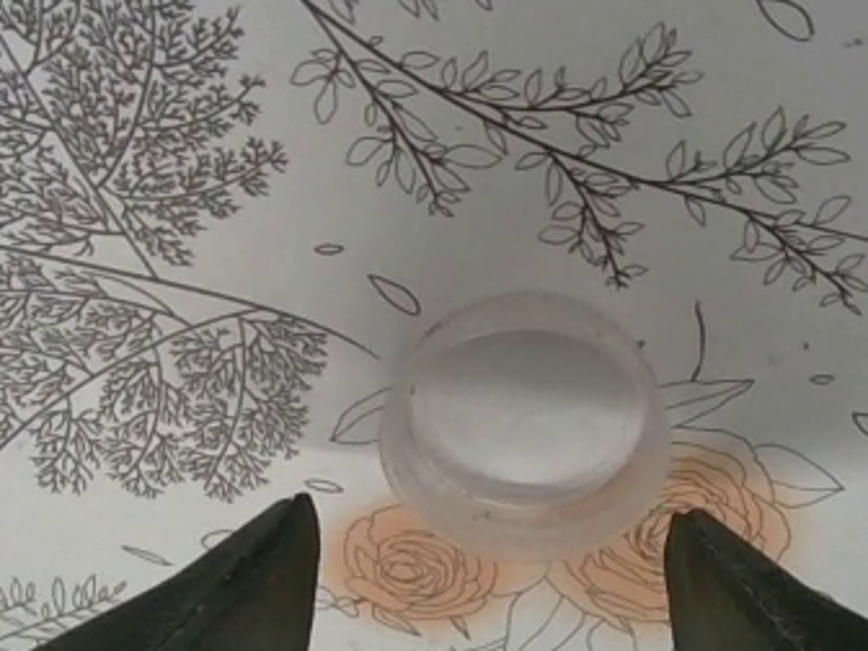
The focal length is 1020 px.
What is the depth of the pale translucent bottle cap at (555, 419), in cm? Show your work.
Real size ≈ 4.5 cm
Opposite edges: (384, 470), (657, 389)
Size in pixels = √((657 − 384)² + (470 − 389)²) = 285 px
Depth = focal length × real size ÷ size in pixels = 1020 × 4.5 ÷ 285 = 16.1 cm
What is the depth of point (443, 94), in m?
0.130
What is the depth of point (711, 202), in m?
0.135
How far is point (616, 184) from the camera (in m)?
0.134
